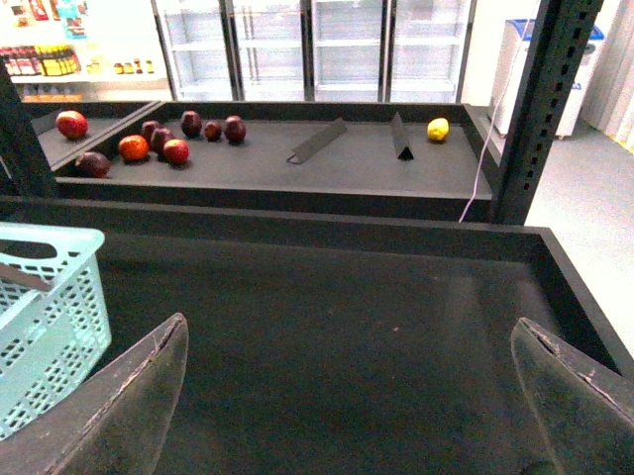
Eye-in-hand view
**Is there a dark upright post in this image? Write 1 for yes and 0 for no.**
1

**Can you tell how far the shelf at pixel (298, 168) is from the camera?**
116.0 cm

**What is the distance between the camera and pixel (543, 155)?**
68.3 cm

**Measure pixel (100, 435) to pixel (113, 333), straight line.**
64.1 cm

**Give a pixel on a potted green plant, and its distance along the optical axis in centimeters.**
I'd need a view that shows the potted green plant, and this one doesn't.

**Find the lemon. Give the pixel, then the depth in centimeters.**
(438, 130), 129.4 cm

